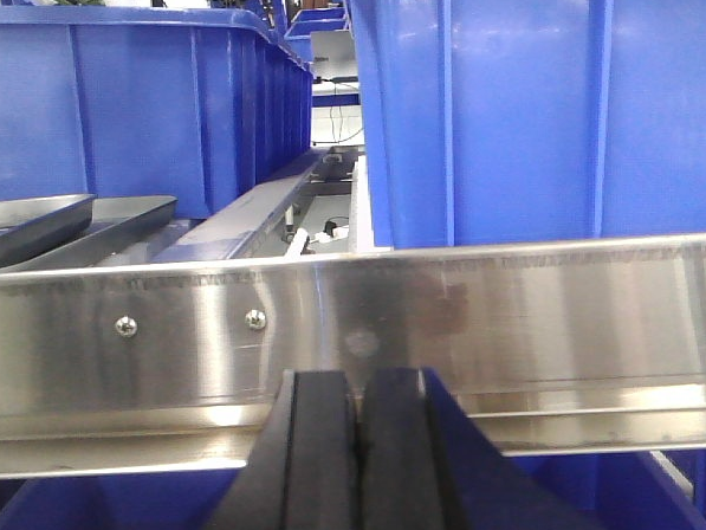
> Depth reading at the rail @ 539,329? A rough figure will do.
252 mm
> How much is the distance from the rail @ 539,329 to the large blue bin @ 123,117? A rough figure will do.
397 mm
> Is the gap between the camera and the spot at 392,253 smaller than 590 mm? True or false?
true
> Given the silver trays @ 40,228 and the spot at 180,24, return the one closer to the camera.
the silver trays @ 40,228
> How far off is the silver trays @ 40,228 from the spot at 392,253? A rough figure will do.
222 mm
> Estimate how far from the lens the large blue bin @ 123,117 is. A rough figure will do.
495 mm
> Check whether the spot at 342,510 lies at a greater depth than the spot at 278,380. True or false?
false
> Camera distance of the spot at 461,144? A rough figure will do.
263 mm
